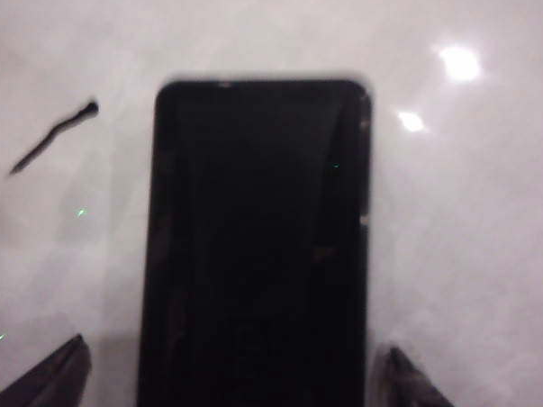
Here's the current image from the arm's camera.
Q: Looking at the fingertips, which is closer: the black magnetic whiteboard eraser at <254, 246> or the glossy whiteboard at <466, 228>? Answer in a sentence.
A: I'd say the black magnetic whiteboard eraser.
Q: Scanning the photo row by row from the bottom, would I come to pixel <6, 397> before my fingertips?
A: Yes.
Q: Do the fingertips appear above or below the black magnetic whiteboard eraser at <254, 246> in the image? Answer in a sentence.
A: In the image, the fingertips are below the black magnetic whiteboard eraser at <254, 246>.
